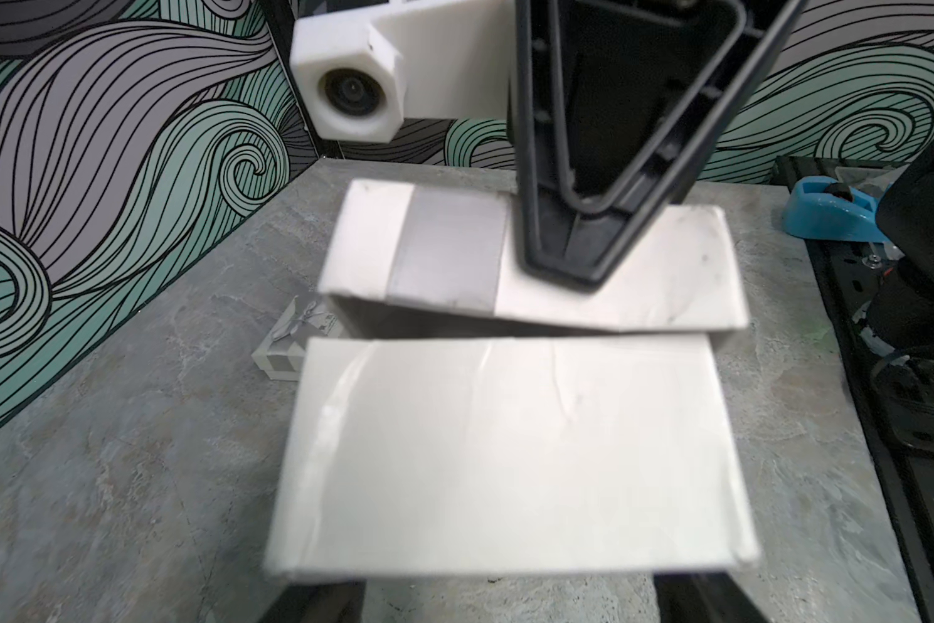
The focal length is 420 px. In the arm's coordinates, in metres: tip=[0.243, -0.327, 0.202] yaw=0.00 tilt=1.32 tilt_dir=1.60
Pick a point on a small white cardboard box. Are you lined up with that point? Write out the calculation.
Small white cardboard box: at (475, 457)
Spot straight below the gripper: (511, 527)
Error right in the image ≈ -0.001 m
Error up in the image ≈ -0.007 m (measured in the arm's xy plane; from this camera angle, the point appears above the landing spot)
Image right, in the arm's axes = (cos(yaw), sin(yaw)) = (cos(0.00), sin(0.00)) = (1.000, 0.000)
Image up, in the arm's axes = (-sin(yaw), cos(yaw)) = (0.000, 1.000)
Move = error right × image right + error up × image up = -0.001 × (1.000, 0.000) + (-0.007) × (0.000, 1.000) = (-0.001, -0.007) m
Goal = tip + move = (0.243, -0.327) + (-0.001, -0.007) = (0.242, -0.334) m
Distance to move = √((-0.001)² + (-0.007)²) = 0.007 m
Lined up (within 0.02 m)? 0.007 < 0.02, so yes
